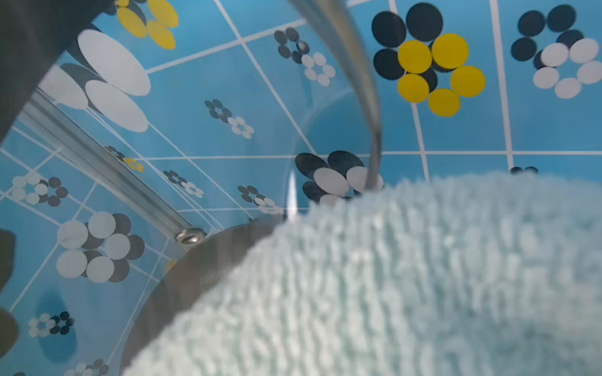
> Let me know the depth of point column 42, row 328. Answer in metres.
about 0.689 metres
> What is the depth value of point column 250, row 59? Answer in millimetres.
about 446 millimetres
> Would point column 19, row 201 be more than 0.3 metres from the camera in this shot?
yep
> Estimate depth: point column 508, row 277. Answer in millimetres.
about 46 millimetres
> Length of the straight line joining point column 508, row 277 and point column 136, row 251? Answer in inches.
about 33.6 inches
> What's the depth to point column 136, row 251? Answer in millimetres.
about 813 millimetres
